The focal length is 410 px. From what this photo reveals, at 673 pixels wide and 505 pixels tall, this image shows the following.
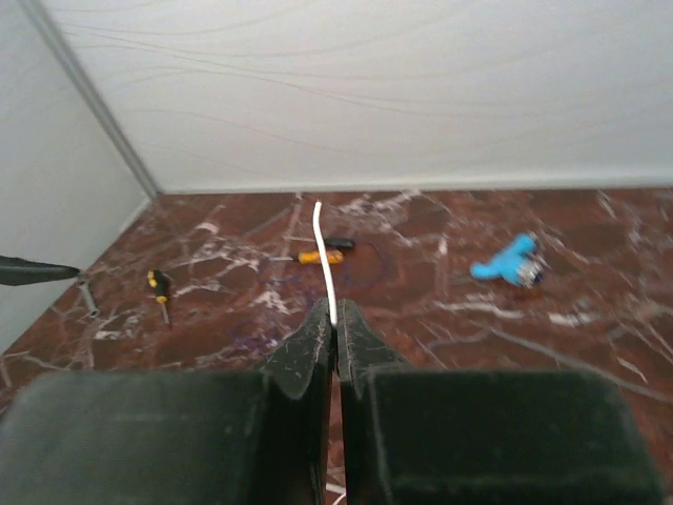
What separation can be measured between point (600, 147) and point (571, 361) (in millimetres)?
378

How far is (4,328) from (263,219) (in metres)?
0.52

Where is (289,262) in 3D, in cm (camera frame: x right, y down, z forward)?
(-8.6, 1.2, 71.7)

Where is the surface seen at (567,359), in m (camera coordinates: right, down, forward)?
(0.260, 0.118, 0.467)

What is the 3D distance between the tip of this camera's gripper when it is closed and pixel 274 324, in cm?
48.7

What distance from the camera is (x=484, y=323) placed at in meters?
0.53

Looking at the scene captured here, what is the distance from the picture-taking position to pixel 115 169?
98.3cm

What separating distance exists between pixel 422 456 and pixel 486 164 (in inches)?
30.26

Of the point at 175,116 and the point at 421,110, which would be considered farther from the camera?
the point at 175,116

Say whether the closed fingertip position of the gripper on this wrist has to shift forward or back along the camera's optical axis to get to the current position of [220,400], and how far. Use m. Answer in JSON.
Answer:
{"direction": "back", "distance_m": 0.117}

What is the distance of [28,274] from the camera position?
275mm

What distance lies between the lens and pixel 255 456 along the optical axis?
0.111ft

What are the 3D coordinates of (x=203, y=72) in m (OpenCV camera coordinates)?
(-0.258, -0.348, 0.777)

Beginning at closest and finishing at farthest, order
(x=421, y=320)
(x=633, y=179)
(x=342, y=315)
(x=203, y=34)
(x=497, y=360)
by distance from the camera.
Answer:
(x=342, y=315) < (x=497, y=360) < (x=421, y=320) < (x=633, y=179) < (x=203, y=34)

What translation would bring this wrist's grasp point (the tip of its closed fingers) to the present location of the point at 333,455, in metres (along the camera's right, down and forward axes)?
(0.004, 0.028, -0.053)

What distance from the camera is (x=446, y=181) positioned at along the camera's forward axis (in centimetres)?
76.6

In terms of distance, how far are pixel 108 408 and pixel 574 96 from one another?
72.8 centimetres

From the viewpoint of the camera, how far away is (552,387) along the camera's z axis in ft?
0.11

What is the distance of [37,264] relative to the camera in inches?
10.86

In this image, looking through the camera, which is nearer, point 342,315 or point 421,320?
point 342,315

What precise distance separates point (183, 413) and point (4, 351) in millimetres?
936

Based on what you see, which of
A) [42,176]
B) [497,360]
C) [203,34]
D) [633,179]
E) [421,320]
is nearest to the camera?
[497,360]

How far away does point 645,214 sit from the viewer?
0.59 metres

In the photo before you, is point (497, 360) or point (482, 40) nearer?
point (497, 360)

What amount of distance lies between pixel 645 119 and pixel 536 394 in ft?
2.46

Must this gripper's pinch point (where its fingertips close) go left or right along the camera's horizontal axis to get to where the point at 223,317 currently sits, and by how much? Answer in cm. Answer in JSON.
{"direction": "left", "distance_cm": 17.9}

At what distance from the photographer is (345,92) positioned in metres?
0.71
